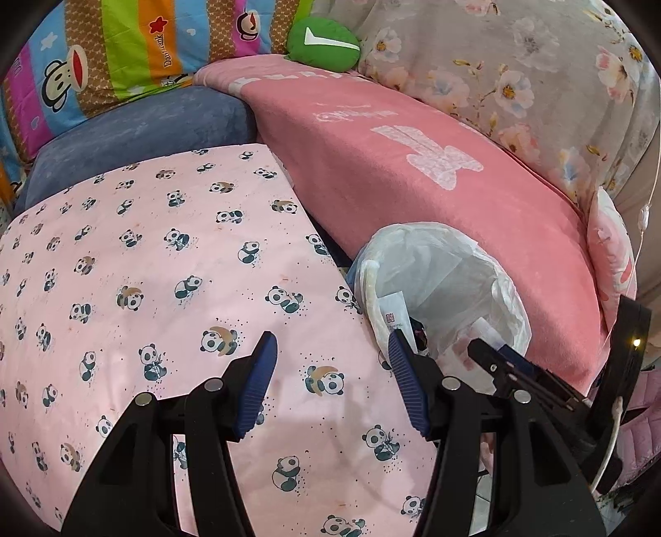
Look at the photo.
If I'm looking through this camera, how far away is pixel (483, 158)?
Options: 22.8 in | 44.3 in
22.8 in

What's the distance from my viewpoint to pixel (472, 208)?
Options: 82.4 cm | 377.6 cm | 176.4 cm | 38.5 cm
38.5 cm

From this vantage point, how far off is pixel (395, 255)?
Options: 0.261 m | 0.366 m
0.366 m

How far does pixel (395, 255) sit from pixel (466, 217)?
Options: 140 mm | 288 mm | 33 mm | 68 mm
140 mm

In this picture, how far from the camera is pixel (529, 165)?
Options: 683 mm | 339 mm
683 mm

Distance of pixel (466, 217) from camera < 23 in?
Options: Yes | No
Yes

